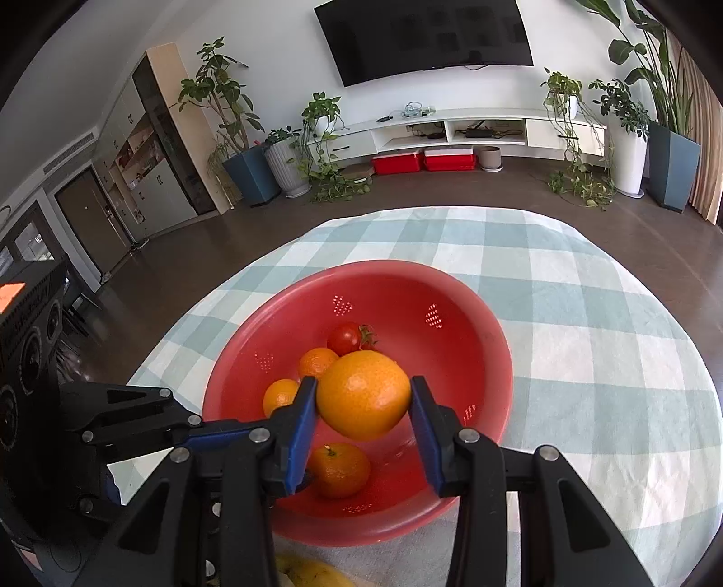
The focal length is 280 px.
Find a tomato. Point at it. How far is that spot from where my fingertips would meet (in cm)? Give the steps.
Where the fingertips would meet: pixel (364, 390), depth ≈ 12.9 cm
Tomato: pixel (345, 339), depth ≈ 20.8 cm
Forward = object depth − fingertip depth = 20.8 − 12.9 = 7.9 cm
Right of the fingertips ≈ -1.4 cm
Down from the fingertips ≈ -1.7 cm
Distance = √(forward² + right² + down²) = √(7.9² + (-1.4)² + (-1.7)²) = 8.2 cm
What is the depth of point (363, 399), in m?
0.098
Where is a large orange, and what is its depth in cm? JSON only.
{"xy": [365, 392], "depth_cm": 9.8}
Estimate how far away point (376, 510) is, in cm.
10.8
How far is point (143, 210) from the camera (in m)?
3.113
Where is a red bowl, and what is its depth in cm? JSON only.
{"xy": [430, 323], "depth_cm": 19.6}
